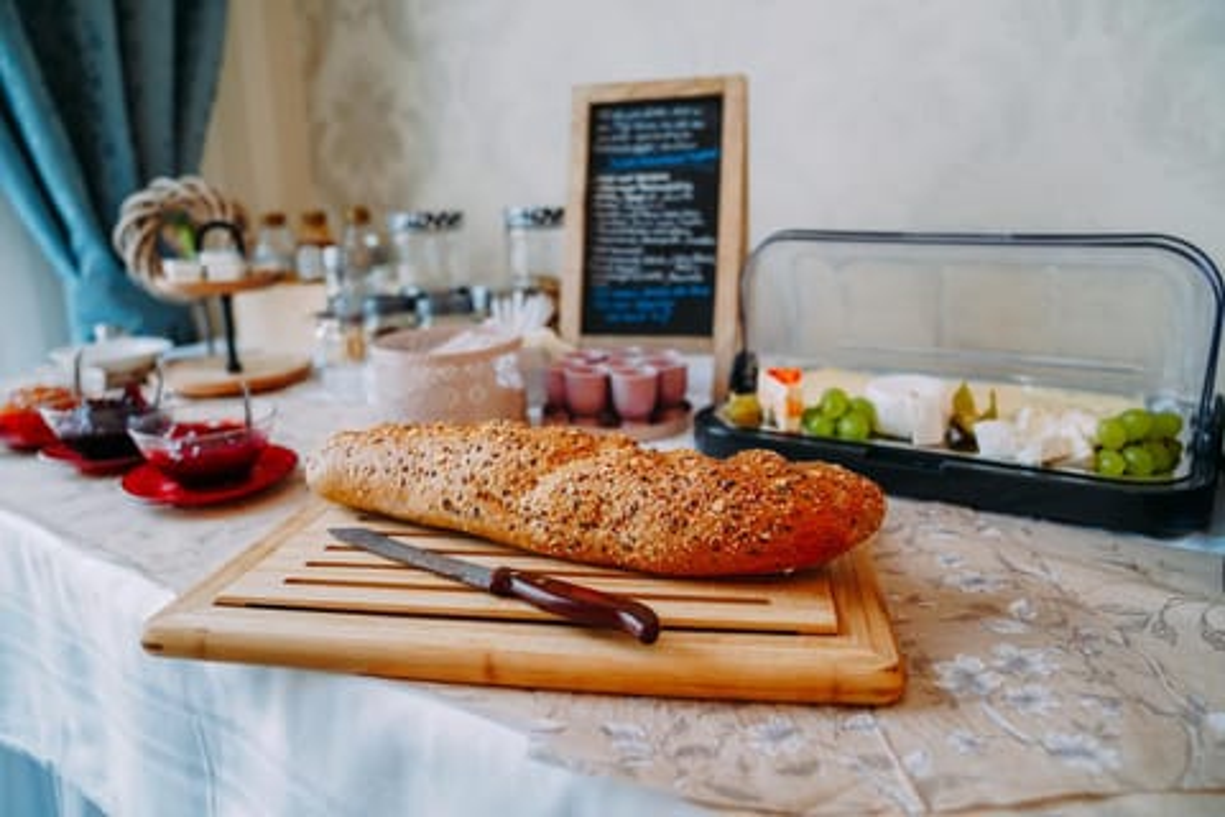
(1) which one is more distant the red saucer at [210, 496] or the metal lid jar at [427, 248]
Tell me briefly.
Solution: the metal lid jar
(2) For the bread knife and the clear glass bowl at [202, 440], whose distance to the camera is larger? Tell me briefly.
Solution: The more distant is the clear glass bowl.
(3) Please tell me the depth of the crusty baguette as seen from the camera. Roughly is fine. Tell me briefly.
Solution: I'd say 68 cm.
